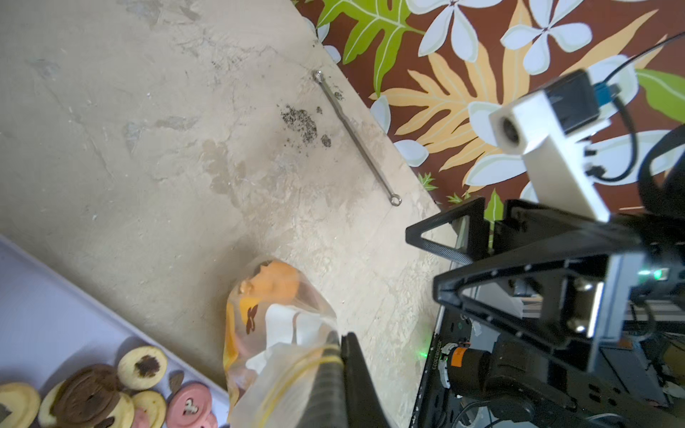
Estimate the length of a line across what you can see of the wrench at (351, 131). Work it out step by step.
True size ≈ 24.8 cm
Edge pixels: (314, 71), (398, 205)
Apparent size = √((398 − 314)² + (205 − 71)²) = 158 px
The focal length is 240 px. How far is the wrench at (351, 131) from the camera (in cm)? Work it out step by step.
Depth = focal length × true size / apparent size = 240 × 24.8 / 158 = 37.7 cm
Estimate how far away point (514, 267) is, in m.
0.13
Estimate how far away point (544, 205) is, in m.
0.18
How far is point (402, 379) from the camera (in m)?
0.34
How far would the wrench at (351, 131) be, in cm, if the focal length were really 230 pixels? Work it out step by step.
Depth = focal length × true size / apparent size = 230 × 24.8 / 158 = 36.1 cm
